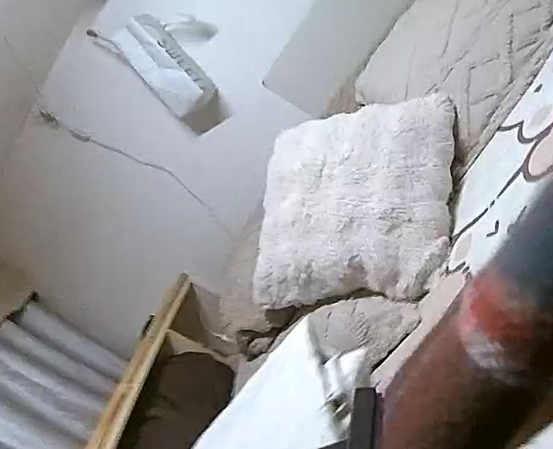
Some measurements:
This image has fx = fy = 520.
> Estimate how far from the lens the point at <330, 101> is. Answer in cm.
134.9
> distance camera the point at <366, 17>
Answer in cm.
130.0
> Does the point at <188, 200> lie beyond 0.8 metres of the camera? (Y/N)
Y
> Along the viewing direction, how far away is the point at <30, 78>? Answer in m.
1.273
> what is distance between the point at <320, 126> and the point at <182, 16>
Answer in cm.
62.0
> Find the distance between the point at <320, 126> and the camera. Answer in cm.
97.1
